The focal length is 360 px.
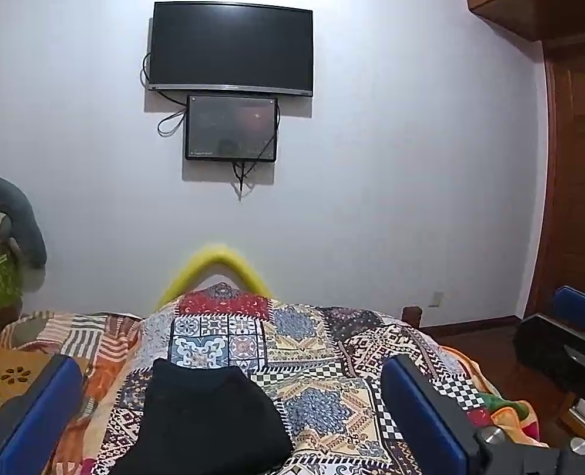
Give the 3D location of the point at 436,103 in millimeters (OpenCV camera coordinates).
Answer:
(817, -732, 1790)

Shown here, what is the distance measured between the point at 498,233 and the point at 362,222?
104.2 cm

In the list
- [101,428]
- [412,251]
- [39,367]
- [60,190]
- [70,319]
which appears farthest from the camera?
[412,251]

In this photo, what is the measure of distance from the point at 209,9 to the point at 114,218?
3.484 feet

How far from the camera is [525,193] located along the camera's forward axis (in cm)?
210.0

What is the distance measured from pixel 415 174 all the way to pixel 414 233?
1.062 ft

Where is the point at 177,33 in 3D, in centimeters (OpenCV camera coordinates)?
(-46.2, -90.3, 134.1)

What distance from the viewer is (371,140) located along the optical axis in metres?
1.74

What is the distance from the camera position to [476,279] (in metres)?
2.12

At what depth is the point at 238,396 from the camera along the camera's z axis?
0.60 meters

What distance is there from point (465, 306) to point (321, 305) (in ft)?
3.43

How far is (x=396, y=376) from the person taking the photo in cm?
12.4

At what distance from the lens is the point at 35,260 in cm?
136.2

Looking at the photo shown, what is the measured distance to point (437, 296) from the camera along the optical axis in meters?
2.07

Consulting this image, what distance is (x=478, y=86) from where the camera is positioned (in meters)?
1.84

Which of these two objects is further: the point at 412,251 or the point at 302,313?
the point at 412,251

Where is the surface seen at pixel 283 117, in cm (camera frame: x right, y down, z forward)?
(-2.7, -55.5, 160.6)

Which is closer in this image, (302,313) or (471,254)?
(302,313)

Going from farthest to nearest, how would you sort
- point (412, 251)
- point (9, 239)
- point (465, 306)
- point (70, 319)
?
point (465, 306)
point (412, 251)
point (9, 239)
point (70, 319)

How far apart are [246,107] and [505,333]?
223.2 centimetres

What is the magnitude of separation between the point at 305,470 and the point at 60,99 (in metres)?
1.70

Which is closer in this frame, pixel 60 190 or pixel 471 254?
pixel 60 190

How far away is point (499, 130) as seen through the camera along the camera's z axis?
1939 millimetres
